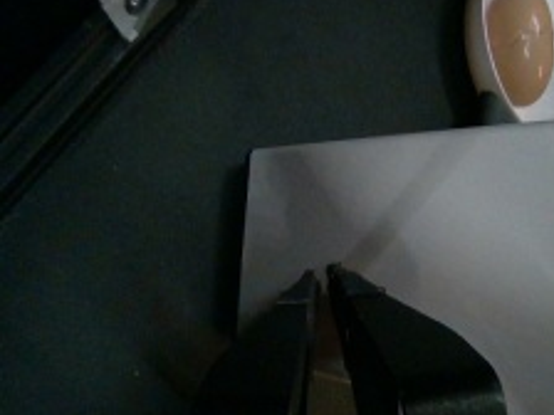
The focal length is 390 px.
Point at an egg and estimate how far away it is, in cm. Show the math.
Position in the image: (520, 25)
Endpoints: (490, 44), (552, 44)
Size in pixels = 552 - 490 = 62 px
True size ~ 3.8 cm
Depth = focal length * true size / size in pixels = 390 * 3.8 / 62 = 23.9 cm
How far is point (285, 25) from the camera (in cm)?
20.7
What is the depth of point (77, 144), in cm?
17.0
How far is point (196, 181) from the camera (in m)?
0.188
